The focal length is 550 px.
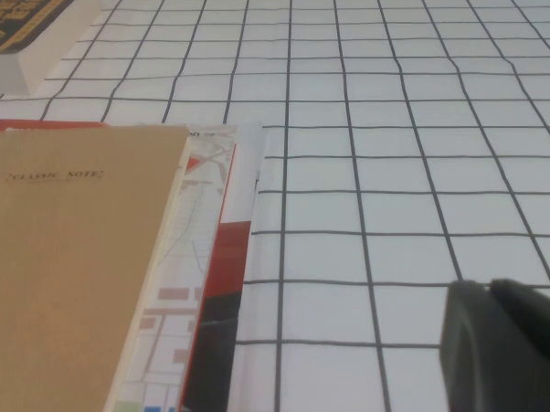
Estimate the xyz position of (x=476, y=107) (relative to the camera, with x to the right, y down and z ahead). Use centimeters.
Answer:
(15.7, -7.7, 43.7)

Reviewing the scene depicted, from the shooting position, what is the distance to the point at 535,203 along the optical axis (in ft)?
1.131

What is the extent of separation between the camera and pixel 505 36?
537 millimetres

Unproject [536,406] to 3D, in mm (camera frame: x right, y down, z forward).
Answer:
(29, 22, 61)

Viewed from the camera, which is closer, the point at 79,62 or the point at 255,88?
the point at 255,88

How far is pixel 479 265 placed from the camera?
30.5 cm

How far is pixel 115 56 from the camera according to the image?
52.9 centimetres

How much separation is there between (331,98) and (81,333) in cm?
29.0

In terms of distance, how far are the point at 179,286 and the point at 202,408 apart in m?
0.063

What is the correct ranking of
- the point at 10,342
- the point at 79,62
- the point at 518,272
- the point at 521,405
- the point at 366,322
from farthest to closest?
the point at 79,62
the point at 518,272
the point at 366,322
the point at 10,342
the point at 521,405

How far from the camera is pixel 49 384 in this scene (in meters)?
0.222

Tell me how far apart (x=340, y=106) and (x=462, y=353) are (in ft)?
1.186

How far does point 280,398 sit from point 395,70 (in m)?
0.336

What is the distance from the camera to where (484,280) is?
0.296 meters

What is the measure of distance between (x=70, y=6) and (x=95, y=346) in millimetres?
420

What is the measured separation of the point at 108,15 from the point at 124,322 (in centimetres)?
46.2

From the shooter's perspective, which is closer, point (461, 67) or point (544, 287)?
point (544, 287)

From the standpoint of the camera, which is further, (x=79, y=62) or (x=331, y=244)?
(x=79, y=62)

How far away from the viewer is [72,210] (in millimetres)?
304

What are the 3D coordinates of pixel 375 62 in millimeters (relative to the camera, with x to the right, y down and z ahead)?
(91, -130, 504)

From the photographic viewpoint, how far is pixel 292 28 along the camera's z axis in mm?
569

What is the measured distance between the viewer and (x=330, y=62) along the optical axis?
506mm

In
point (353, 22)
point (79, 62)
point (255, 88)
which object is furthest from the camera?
point (353, 22)
